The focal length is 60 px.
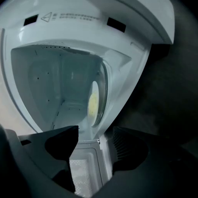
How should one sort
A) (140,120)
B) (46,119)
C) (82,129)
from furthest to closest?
(82,129) → (46,119) → (140,120)

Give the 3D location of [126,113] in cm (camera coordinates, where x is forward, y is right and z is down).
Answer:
(16.9, 8.4, 4.4)

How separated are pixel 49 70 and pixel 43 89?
0.282ft

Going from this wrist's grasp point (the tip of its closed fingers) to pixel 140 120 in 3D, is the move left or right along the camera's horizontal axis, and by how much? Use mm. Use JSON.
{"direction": "right", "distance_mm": 116}

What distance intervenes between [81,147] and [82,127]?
0.093 m

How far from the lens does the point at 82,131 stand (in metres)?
0.242

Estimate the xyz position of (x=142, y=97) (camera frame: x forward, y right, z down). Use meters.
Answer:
(0.124, 0.104, -0.004)

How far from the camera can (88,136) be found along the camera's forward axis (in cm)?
23.2

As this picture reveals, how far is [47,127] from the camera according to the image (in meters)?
0.175

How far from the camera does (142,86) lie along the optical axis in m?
0.123

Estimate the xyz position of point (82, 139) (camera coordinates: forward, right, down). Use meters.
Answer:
(0.215, -0.068, 0.173)

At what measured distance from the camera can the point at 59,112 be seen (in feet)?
0.894

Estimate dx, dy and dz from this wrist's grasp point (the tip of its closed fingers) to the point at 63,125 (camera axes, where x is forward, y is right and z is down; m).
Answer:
(0.123, -0.147, 0.071)

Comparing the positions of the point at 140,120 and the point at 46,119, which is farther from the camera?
the point at 46,119

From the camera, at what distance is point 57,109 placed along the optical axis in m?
0.278

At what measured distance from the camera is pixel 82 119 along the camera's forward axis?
30.1 centimetres

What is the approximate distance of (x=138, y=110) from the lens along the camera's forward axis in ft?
0.432

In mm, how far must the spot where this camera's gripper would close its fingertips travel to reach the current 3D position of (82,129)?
186

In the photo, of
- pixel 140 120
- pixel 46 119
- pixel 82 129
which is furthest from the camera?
pixel 82 129

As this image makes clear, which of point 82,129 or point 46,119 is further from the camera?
point 82,129

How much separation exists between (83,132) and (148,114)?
253 millimetres

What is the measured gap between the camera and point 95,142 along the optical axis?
218mm

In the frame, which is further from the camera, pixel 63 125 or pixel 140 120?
pixel 63 125

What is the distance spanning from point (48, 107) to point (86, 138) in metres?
0.220

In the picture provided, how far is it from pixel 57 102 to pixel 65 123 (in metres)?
0.134

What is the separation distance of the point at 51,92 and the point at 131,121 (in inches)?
13.57
